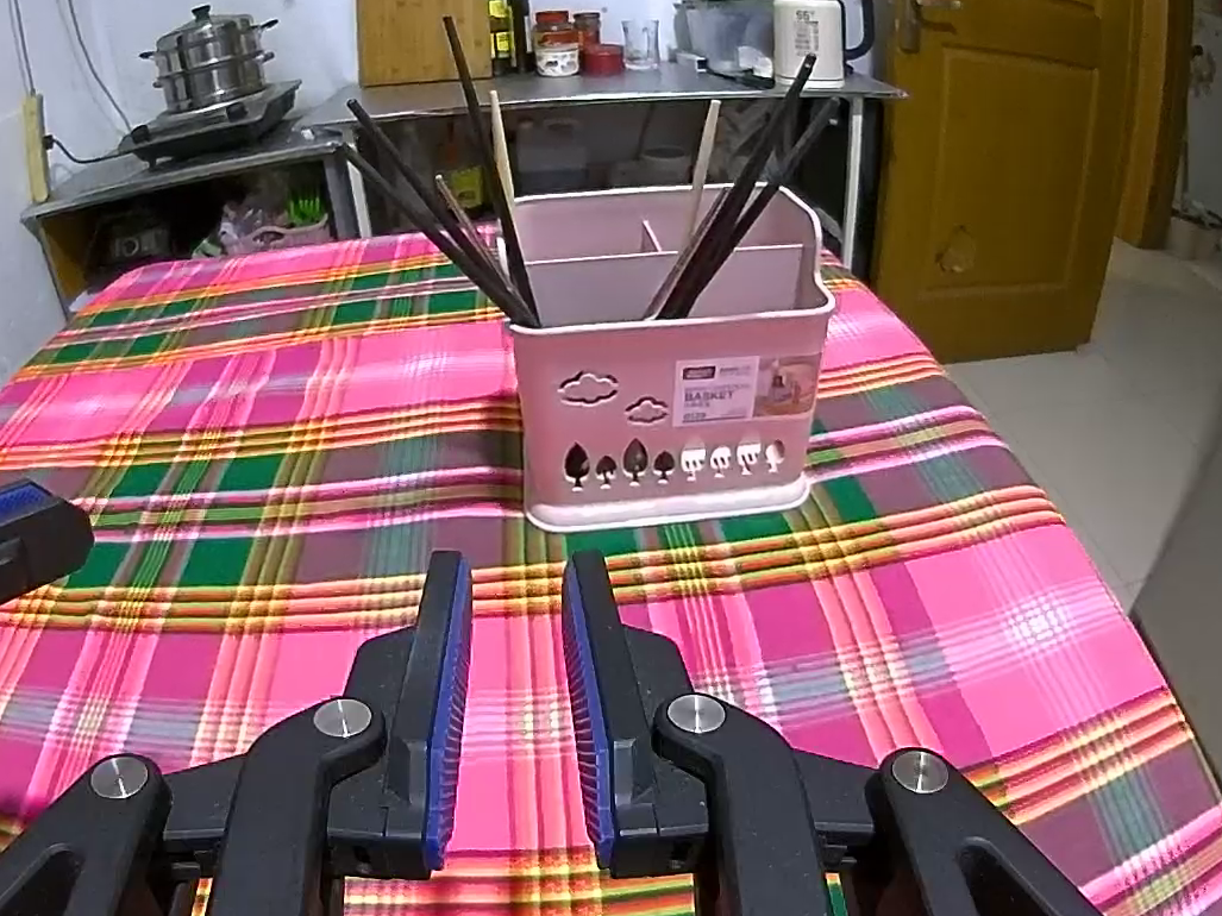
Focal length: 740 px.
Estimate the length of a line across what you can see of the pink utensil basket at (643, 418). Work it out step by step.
Real span ≈ 17.2 cm
Opposite edges: (662, 188), (686, 519)
Span in the image = √((686 − 662)² + (519 − 188)²) = 332 px
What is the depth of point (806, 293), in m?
0.335
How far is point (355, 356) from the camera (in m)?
0.534
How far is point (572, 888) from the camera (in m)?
0.208
